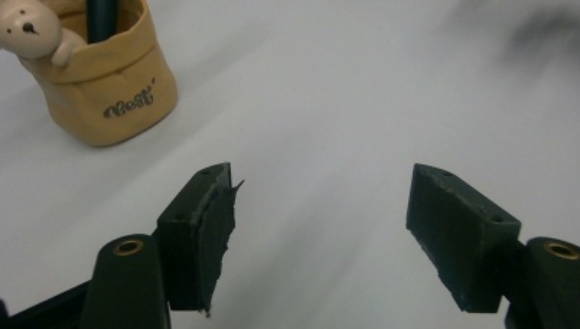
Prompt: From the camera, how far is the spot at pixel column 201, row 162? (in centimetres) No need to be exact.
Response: Somewhere near 22 centimetres.

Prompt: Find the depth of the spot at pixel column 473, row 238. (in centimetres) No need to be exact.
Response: The camera is 7 centimetres from the spot at pixel column 473, row 238.

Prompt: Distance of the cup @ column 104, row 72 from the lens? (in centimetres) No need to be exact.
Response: 18 centimetres, roughly.

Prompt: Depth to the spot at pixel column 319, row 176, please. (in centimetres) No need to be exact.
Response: The depth is 22 centimetres.

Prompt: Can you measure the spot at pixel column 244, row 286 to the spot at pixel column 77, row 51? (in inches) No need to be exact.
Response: roughly 6 inches

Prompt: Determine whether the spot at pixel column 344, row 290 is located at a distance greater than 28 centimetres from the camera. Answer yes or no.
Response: No

